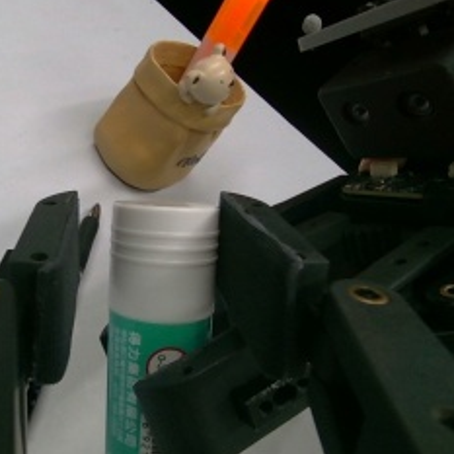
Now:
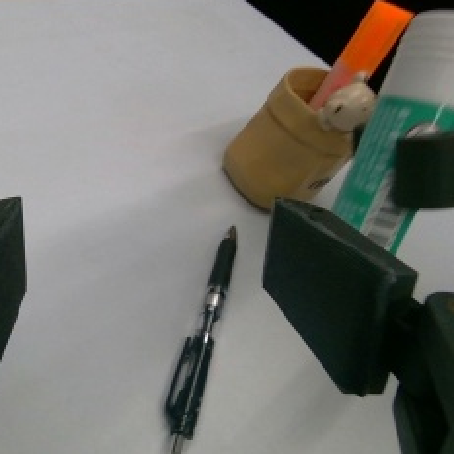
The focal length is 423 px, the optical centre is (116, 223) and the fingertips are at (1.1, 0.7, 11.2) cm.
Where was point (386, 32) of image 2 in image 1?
[247, 10]
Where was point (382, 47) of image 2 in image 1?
[245, 24]
